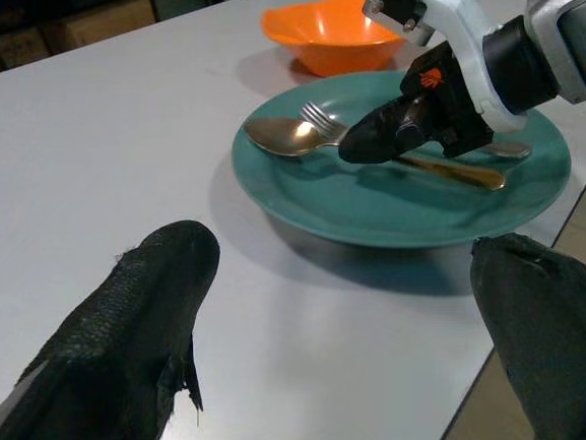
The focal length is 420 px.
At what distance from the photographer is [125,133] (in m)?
0.391

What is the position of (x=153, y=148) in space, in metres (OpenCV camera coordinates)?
(-0.120, -0.062, 0.362)

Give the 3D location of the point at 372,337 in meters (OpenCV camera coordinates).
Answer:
(0.039, 0.058, 0.204)

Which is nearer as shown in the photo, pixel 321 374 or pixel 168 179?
pixel 321 374

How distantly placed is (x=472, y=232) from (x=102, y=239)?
232 mm

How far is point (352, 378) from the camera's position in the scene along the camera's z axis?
19.0 cm

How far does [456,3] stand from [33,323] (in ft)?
0.905

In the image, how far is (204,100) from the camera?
430 millimetres

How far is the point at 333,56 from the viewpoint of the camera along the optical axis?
0.385 metres

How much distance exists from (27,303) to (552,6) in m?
0.311

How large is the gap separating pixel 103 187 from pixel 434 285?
255mm

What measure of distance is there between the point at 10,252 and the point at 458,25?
30.4cm

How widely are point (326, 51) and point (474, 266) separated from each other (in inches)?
12.70

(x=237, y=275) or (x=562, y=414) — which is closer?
(x=562, y=414)

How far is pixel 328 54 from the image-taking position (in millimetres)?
381

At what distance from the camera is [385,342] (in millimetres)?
202

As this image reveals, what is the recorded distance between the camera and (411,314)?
21.2 cm

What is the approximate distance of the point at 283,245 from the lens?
0.255 metres

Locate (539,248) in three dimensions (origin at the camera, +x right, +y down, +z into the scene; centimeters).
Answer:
(5.0, 0.6, 8.1)

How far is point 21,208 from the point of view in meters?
0.319

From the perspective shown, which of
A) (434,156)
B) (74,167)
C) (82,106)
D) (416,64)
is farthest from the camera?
(82,106)

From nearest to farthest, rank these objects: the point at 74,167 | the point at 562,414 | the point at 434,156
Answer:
the point at 562,414 < the point at 434,156 < the point at 74,167

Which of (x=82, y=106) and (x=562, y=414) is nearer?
(x=562, y=414)
